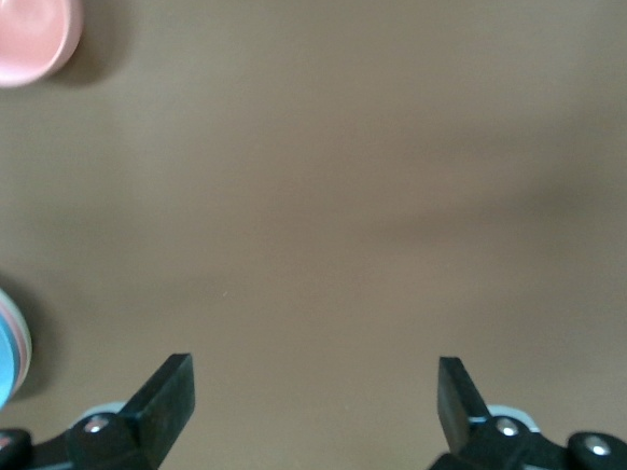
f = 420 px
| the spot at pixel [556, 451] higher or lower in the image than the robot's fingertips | Lower. |
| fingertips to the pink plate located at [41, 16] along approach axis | 26.0 cm. |
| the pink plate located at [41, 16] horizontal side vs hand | Left. |
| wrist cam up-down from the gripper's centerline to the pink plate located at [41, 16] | 22.1 cm up. |
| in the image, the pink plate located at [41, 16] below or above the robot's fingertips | Above. |
